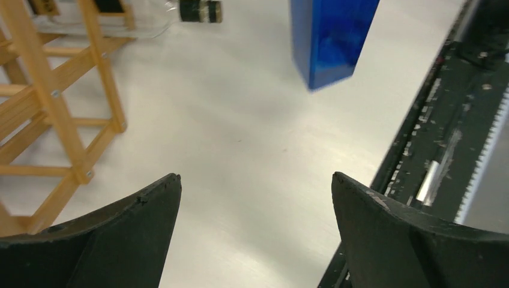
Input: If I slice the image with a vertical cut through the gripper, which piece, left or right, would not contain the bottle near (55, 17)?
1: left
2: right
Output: 2
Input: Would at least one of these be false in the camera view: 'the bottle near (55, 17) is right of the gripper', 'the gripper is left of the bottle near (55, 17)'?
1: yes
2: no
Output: 1
